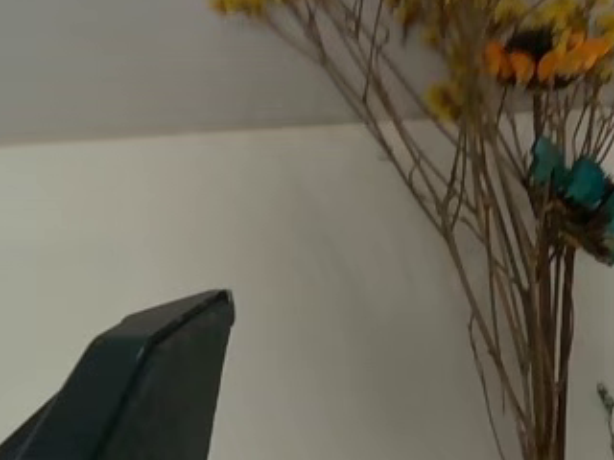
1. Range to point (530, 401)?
8.3 in
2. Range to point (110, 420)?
2.7 in
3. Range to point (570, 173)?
8.0 in
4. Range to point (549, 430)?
7.9 in
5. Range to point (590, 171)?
7.9 in
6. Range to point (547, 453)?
7.8 in
